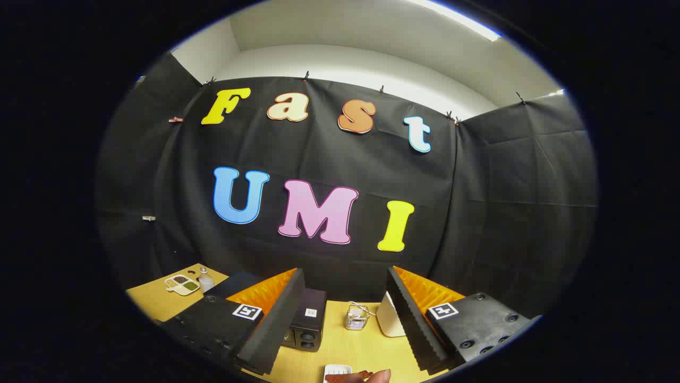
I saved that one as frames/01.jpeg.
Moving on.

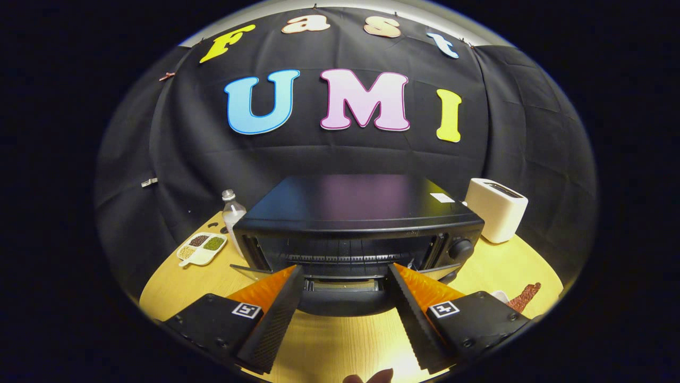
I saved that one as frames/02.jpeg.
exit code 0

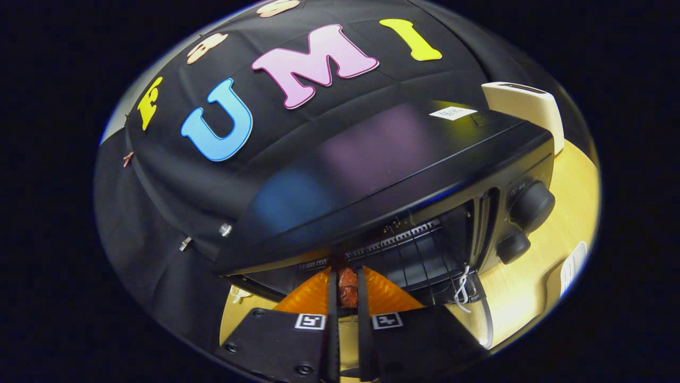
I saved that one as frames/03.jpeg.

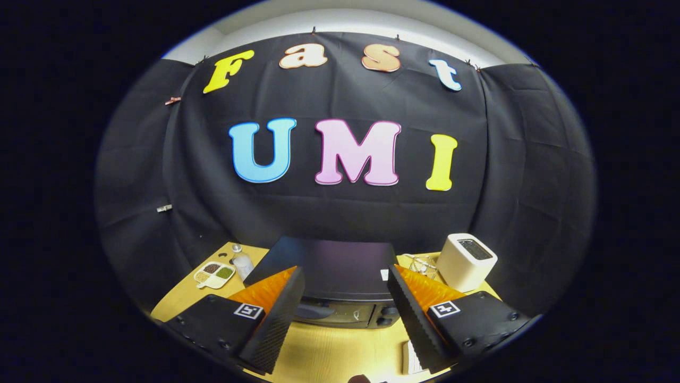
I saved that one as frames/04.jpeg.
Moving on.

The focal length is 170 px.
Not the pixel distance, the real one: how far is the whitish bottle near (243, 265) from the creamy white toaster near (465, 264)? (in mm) I get 640 mm.
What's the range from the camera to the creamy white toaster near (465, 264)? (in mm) About 383 mm from the camera.
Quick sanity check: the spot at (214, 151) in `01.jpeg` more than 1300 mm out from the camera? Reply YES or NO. NO.
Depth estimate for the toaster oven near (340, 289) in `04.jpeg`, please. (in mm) The camera is 274 mm from the toaster oven near (340, 289) in `04.jpeg`.
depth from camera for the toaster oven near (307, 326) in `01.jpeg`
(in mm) 299 mm or so.
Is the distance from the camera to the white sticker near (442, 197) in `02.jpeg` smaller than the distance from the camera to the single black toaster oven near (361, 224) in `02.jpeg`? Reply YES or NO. NO.
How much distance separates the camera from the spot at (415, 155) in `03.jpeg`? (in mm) 94 mm.
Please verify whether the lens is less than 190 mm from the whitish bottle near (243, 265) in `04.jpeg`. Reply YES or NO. NO.
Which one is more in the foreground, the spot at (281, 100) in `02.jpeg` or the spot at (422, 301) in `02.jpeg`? The spot at (422, 301) in `02.jpeg` is the nearer one.
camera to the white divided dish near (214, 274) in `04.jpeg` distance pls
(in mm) I'd say 438 mm.
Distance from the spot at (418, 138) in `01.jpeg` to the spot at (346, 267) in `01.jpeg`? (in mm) approx 882 mm
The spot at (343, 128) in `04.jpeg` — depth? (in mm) 654 mm, roughly.
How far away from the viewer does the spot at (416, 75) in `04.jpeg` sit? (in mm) It's about 577 mm away.
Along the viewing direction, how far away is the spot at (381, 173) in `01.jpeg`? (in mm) The depth is 847 mm.
